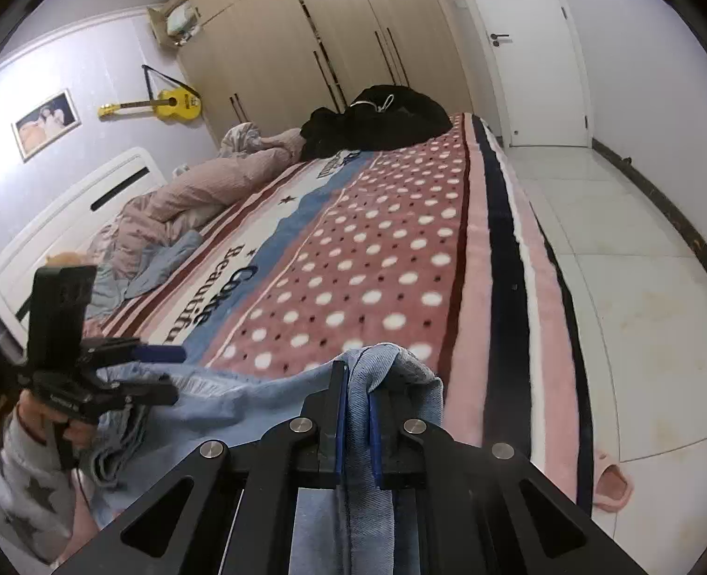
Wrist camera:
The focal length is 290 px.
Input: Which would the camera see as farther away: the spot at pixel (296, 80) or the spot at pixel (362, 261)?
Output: the spot at pixel (296, 80)
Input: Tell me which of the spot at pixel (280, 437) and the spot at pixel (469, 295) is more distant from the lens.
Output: the spot at pixel (469, 295)
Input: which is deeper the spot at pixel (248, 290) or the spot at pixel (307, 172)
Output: the spot at pixel (307, 172)
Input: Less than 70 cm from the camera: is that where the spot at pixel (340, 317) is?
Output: yes
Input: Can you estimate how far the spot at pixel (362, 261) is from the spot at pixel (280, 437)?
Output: 29.3 cm
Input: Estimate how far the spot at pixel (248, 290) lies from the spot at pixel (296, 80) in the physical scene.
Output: 194.6 cm
